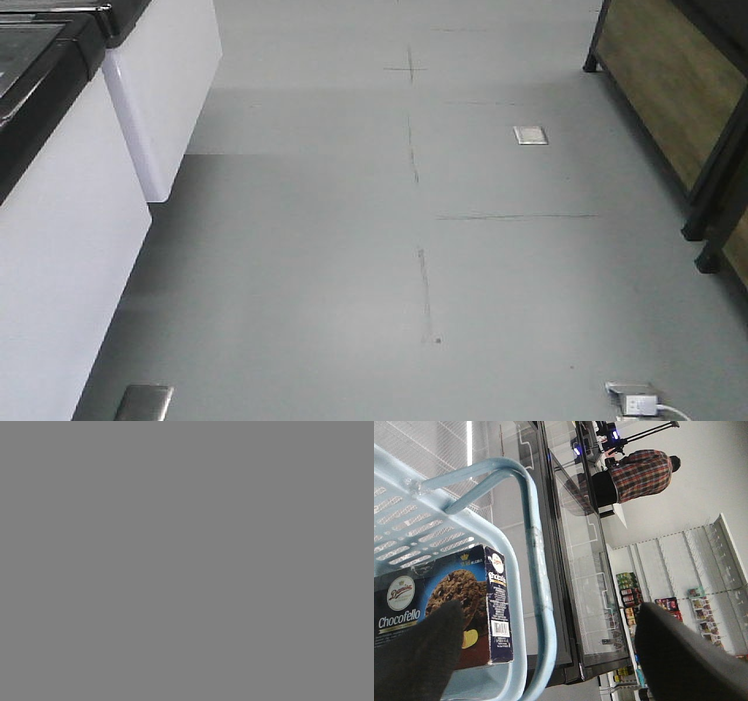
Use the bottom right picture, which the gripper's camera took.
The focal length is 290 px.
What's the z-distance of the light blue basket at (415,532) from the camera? 30.7 cm
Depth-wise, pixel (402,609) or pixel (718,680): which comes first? Pixel (718,680)
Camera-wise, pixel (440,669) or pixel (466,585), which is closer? Pixel (440,669)
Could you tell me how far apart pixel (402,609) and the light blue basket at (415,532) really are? 8.5 cm
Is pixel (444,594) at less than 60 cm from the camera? Yes
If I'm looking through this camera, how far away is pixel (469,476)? 23.9 cm
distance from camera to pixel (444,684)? 9.3 cm
